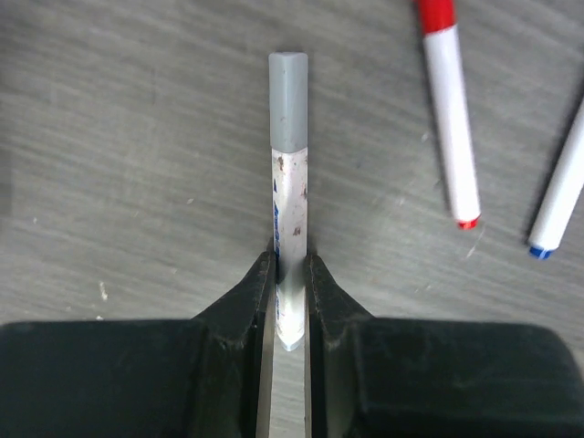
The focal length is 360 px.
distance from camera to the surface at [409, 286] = 0.156 m.
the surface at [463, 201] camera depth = 0.128 m.
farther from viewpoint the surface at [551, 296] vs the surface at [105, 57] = The surface at [551, 296].
